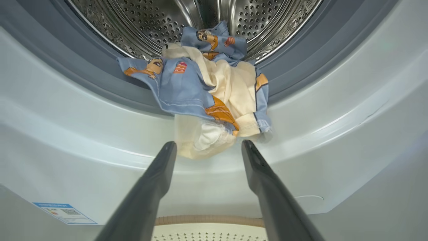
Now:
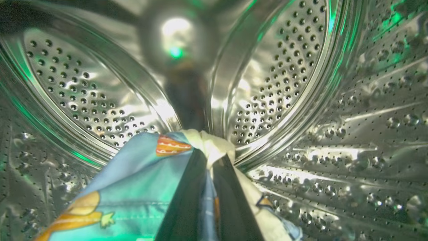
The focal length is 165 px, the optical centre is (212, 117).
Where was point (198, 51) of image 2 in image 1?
out of view
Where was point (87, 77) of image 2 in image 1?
out of view
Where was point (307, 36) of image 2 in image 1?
out of view
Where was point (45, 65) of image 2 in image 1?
out of view
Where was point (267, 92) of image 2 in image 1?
out of view
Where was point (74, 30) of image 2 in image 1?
out of view
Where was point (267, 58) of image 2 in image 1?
out of view
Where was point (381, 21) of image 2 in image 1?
out of view
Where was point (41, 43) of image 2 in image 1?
out of view
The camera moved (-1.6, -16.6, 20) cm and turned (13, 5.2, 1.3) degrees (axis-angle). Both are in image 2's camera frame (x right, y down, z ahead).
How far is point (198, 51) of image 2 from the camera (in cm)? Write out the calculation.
In image 1: out of view, so can't triangulate
Depth ≈ 24.5 cm
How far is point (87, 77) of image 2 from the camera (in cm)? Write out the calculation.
In image 1: out of view, so can't triangulate
Depth ≈ 25.2 cm
